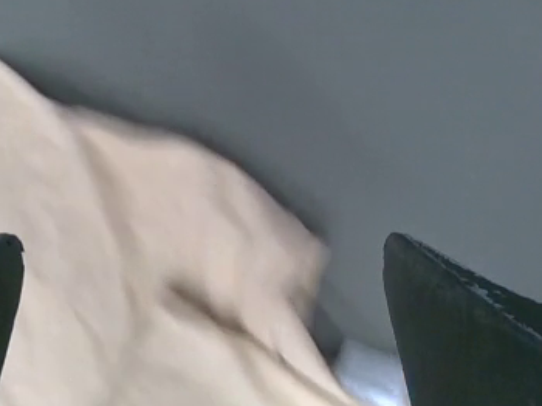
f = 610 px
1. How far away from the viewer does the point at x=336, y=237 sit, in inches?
Roughly 11.8in.
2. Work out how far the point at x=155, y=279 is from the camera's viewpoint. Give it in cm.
Around 31.6cm.
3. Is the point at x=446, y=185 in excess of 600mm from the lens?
nope
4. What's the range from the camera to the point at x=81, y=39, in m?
I'd say 0.309m.
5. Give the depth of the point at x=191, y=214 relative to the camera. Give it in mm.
307mm from the camera.
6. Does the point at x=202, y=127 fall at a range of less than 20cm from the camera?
nope
